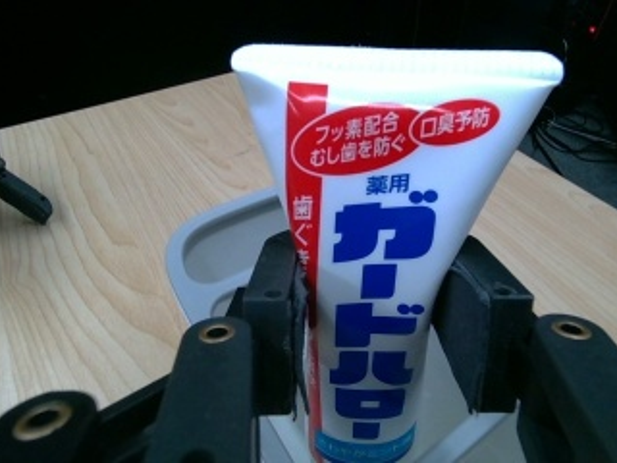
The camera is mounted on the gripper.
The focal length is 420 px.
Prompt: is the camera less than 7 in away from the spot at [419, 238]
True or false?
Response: true

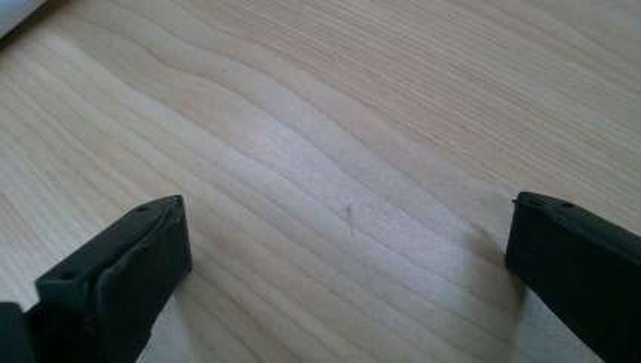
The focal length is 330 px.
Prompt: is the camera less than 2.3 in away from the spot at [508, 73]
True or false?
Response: false

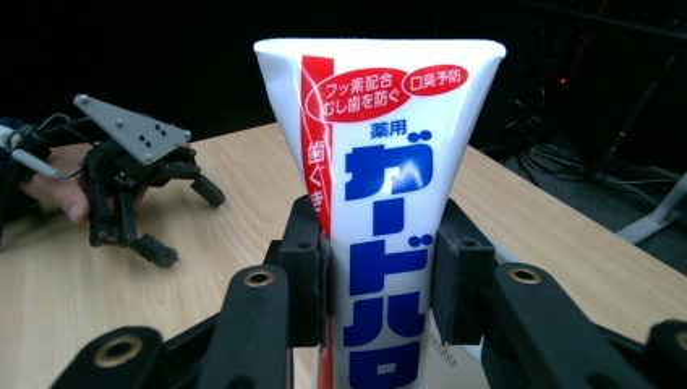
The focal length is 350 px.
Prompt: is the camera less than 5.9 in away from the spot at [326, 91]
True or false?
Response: true

